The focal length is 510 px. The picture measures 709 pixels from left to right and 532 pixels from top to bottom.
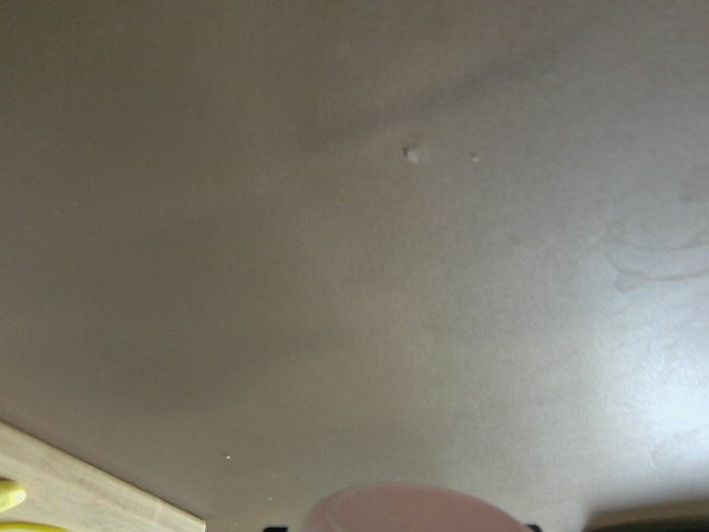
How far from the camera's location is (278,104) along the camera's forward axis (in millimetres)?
140

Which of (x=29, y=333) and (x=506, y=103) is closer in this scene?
(x=506, y=103)

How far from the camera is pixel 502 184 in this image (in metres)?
0.160

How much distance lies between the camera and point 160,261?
0.597ft

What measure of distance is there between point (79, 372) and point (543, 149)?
0.702 ft

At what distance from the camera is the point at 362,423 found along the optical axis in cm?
26.9

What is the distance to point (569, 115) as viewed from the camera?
144 mm

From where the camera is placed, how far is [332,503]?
13.1 centimetres

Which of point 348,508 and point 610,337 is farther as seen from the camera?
point 610,337

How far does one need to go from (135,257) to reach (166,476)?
0.620ft

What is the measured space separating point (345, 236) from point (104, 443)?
20.1 centimetres

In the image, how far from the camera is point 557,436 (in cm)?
28.2

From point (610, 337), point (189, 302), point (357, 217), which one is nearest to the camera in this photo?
point (357, 217)

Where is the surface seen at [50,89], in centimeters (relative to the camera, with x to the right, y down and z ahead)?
(-8.1, -4.7, 13.6)

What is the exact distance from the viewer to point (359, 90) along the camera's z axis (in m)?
0.137

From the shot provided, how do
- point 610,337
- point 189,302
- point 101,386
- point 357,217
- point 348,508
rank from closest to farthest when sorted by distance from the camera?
point 348,508 → point 357,217 → point 189,302 → point 610,337 → point 101,386

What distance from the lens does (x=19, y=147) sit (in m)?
0.149

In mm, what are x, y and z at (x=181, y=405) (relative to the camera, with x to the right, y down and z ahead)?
(-86, 69, 252)

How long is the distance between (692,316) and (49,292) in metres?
0.254

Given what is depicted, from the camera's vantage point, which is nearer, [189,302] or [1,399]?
[189,302]

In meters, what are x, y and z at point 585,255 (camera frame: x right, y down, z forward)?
(0.082, -0.003, 0.183)

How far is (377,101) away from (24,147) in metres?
0.103

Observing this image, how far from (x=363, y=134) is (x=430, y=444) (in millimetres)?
201
